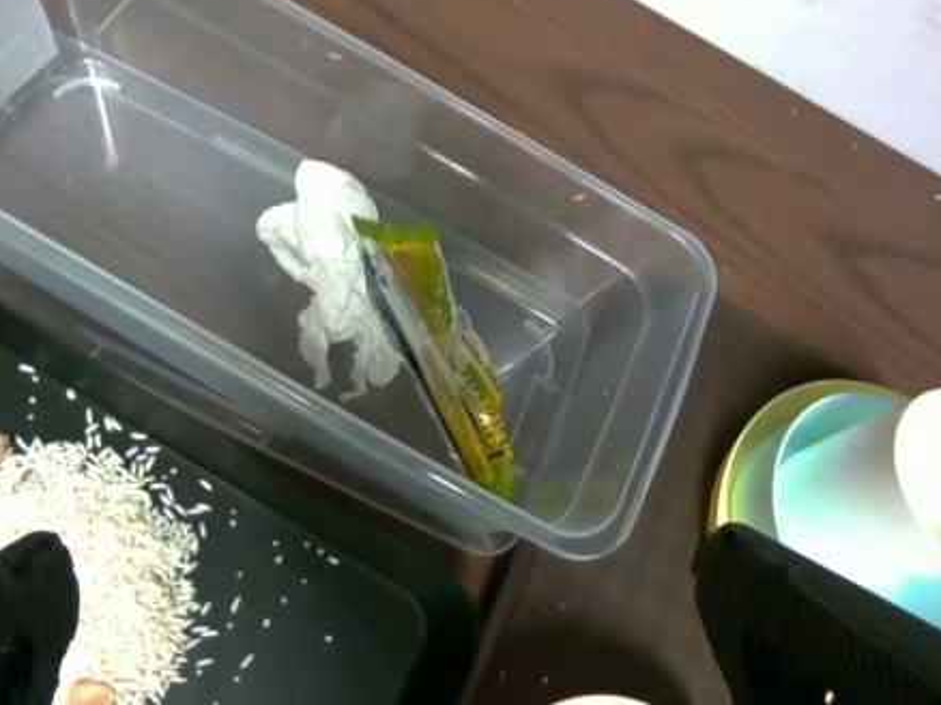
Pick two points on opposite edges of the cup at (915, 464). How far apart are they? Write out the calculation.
Real size ≈ 6.7 cm
Edges: (911, 400), (924, 576)
Apparent size = sqrt((924 - 911)^2 + (576 - 400)^2) = 176 px
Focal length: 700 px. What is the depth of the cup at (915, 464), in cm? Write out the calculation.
Distance from the camera = focal length * real size / apparent size = 700 * 6.7 / 176 = 26.6 cm
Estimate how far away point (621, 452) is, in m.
0.244
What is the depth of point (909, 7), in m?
0.394
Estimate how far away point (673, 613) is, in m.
0.320
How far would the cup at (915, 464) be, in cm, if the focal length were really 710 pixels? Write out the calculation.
Distance from the camera = focal length * real size / apparent size = 710 * 6.7 / 176 = 27.0 cm
